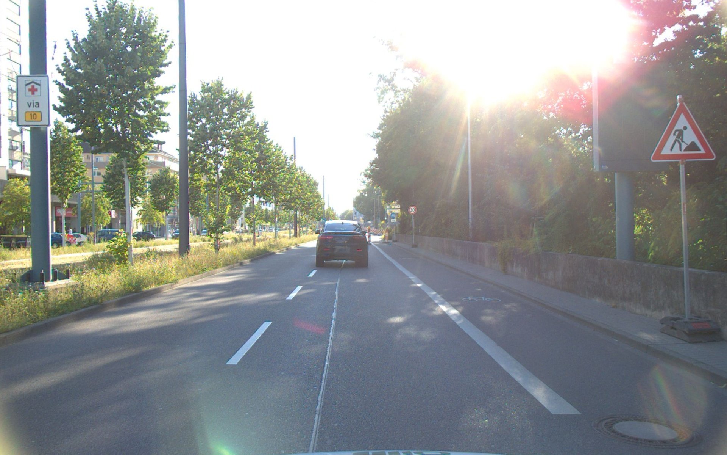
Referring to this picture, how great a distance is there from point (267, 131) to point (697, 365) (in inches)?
1259

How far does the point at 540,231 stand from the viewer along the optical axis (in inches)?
807

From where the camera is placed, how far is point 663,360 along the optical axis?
23.5ft

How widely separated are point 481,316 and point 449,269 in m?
12.1

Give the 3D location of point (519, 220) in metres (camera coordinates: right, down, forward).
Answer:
(5.27, -0.11, 21.47)

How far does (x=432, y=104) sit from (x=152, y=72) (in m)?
16.2

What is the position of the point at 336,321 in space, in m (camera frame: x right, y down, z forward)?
(-0.54, 1.51, 9.92)

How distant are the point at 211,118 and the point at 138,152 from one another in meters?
9.38

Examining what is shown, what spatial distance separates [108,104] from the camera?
15038 millimetres

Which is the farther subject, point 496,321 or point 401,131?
point 401,131

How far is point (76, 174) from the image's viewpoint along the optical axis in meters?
35.2

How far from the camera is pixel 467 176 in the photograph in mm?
30303

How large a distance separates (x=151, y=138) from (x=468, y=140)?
15.3 metres

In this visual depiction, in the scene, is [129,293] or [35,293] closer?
[35,293]

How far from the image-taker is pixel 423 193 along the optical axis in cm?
4156

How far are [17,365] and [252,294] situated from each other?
23.3ft

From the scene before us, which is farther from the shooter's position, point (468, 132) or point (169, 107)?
point (468, 132)

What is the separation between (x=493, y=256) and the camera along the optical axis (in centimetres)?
2044

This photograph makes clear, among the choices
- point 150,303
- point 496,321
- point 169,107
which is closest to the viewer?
point 496,321

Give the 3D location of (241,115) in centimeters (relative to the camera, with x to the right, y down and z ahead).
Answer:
(-551, -446, 2637)

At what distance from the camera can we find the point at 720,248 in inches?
393

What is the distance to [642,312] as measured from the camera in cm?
988

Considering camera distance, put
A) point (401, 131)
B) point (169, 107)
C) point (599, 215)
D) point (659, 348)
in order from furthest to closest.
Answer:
point (401, 131)
point (599, 215)
point (169, 107)
point (659, 348)
